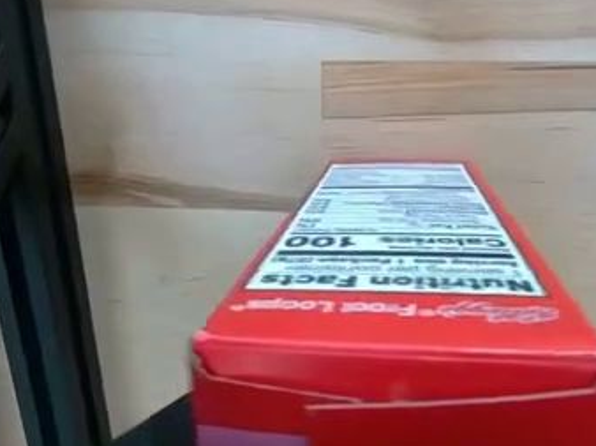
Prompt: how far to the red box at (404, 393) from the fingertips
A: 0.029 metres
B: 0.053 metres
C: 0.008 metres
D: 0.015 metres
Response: B

